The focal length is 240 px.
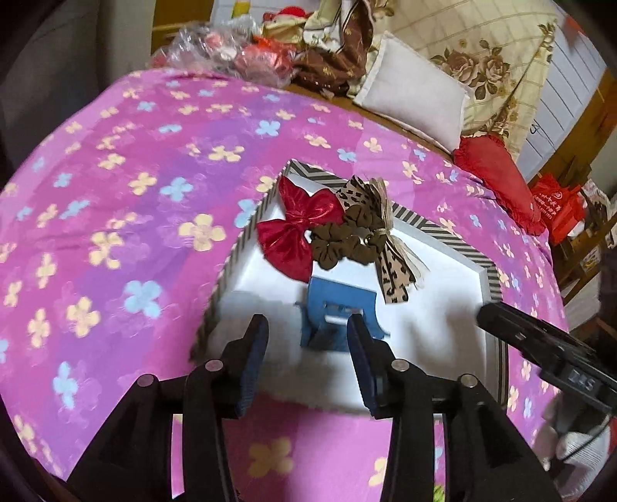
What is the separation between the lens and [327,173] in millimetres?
254

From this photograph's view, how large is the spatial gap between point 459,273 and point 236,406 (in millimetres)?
330

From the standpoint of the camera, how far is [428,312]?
0.787ft

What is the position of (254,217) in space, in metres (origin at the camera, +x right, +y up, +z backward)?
(-0.047, 0.036, -0.198)

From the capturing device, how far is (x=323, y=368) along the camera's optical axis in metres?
0.182

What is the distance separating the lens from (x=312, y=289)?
0.557 feet

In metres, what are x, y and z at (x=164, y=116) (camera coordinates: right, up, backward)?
(-0.252, 0.248, -0.301)

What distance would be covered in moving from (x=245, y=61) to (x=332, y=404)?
2.580ft

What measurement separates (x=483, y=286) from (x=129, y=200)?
0.489m

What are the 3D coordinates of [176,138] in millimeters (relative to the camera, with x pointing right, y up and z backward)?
(-198, 182, -281)

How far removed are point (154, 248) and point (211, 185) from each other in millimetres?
103

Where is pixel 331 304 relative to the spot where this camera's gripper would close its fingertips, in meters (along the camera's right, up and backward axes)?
(0.016, 0.003, -0.039)

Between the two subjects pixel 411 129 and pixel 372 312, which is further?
pixel 411 129

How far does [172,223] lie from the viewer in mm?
210

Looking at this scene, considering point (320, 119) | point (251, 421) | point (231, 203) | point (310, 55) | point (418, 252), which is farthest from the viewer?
point (310, 55)

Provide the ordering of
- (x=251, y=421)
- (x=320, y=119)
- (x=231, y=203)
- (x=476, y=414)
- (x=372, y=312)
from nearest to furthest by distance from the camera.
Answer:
(x=476, y=414) < (x=251, y=421) < (x=372, y=312) < (x=231, y=203) < (x=320, y=119)

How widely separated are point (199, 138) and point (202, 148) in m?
0.030

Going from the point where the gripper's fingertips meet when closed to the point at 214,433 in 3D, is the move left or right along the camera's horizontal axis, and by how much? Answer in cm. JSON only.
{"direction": "left", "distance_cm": 2.6}

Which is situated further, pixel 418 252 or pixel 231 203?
pixel 418 252

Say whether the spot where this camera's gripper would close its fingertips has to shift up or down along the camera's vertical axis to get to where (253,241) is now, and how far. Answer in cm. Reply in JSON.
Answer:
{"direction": "up", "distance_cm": 5.1}

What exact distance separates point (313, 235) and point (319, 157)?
16.6cm

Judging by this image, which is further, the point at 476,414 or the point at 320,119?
the point at 320,119

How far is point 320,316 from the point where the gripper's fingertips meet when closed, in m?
0.035

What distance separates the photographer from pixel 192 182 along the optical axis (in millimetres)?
247

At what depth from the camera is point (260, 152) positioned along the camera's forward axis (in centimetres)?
30.6

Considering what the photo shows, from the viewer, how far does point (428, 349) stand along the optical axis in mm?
216

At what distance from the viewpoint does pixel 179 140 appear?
28.0cm
